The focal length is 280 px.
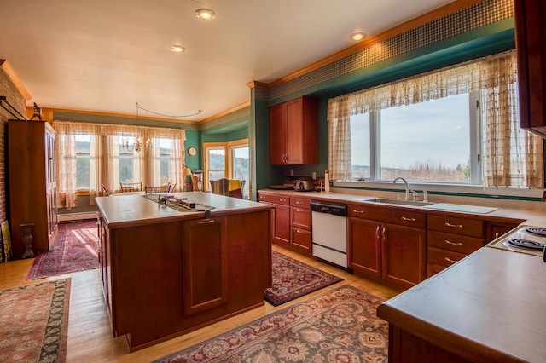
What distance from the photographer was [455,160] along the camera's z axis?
295 centimetres

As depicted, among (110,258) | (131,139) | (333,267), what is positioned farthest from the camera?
(131,139)

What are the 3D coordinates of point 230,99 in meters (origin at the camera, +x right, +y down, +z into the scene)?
(-0.86, -1.67, 5.73)

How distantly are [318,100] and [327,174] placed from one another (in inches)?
46.0

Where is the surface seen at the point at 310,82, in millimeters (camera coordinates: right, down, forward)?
(539, -1411, 4016)

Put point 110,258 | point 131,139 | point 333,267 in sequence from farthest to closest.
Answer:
point 131,139, point 333,267, point 110,258

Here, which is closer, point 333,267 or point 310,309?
point 310,309

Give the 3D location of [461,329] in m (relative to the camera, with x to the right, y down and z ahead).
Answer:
(0.40, 0.32, 0.61)

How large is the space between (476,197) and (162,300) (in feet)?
9.66

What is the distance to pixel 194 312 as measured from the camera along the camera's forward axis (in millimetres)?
2135

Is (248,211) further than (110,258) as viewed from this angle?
Yes

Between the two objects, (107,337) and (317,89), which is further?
(317,89)

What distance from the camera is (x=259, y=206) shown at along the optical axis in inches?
97.3

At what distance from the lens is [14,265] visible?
3615 mm

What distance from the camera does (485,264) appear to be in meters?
1.00

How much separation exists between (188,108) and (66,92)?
2.29 meters

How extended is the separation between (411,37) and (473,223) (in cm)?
186

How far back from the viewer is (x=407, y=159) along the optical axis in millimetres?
3396

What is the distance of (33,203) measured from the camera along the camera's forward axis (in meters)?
4.07

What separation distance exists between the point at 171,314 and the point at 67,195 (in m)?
5.86

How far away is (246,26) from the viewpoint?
2.85 m

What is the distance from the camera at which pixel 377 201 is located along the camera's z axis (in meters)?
3.25

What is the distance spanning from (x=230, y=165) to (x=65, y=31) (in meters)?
5.38
